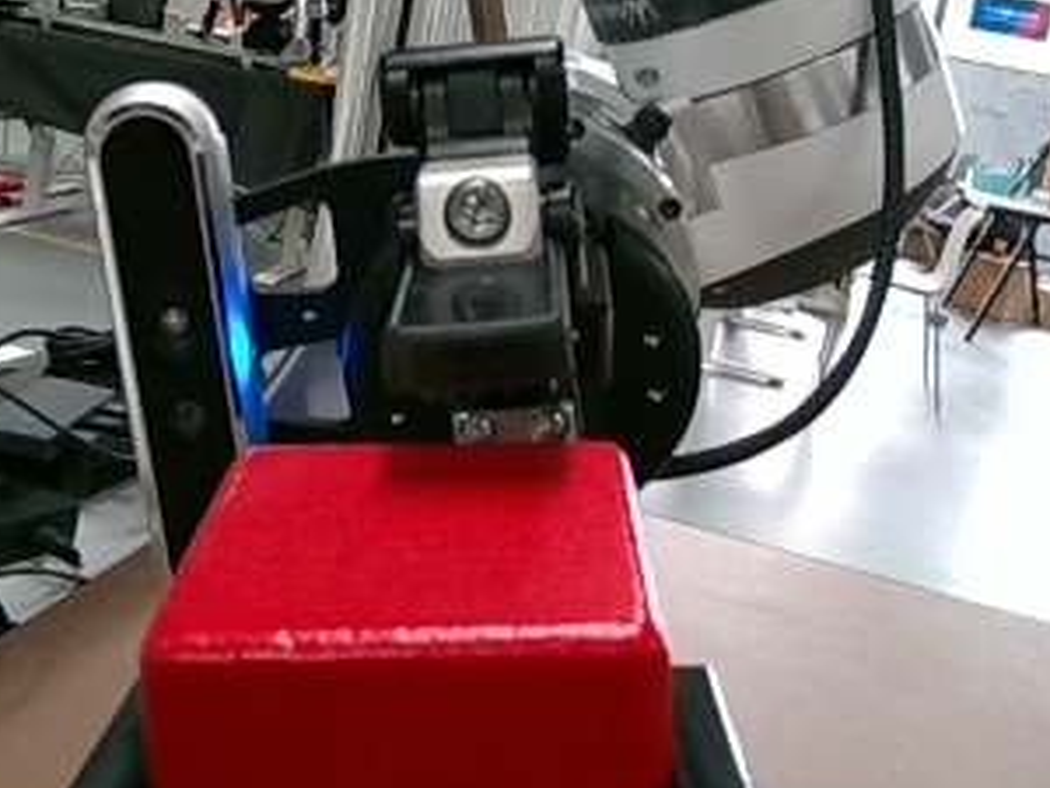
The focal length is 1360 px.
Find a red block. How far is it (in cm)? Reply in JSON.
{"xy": [407, 656], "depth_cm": 12.3}
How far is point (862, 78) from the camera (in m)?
0.41
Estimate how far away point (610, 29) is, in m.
0.42
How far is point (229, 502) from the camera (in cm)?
15.2
